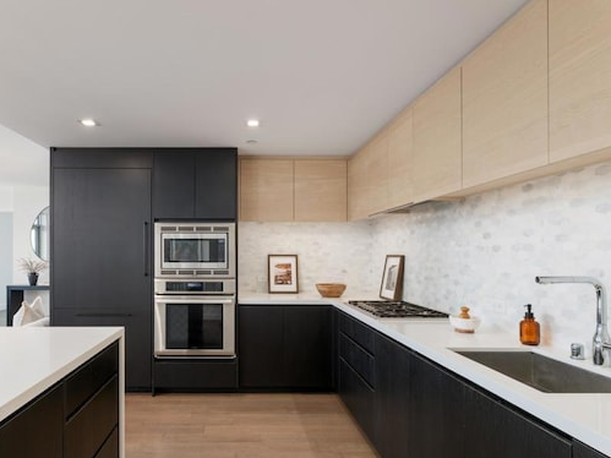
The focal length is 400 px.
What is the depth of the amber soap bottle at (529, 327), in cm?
186.0
